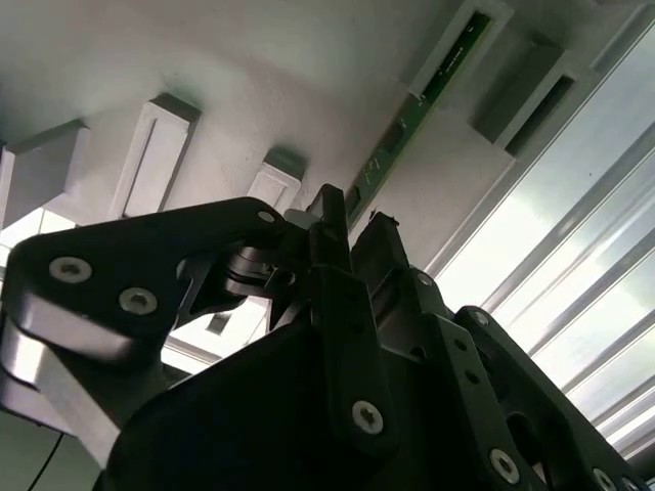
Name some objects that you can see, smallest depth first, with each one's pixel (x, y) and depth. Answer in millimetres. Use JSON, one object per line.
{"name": "white rectangular block", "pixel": [454, 17], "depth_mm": 123}
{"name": "white rectangular block", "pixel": [34, 172], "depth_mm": 146}
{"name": "white rectangular block", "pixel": [165, 127], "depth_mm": 153}
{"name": "white rectangular block", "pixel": [271, 185], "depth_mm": 163}
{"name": "ribbed metal panel", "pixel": [565, 262], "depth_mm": 199}

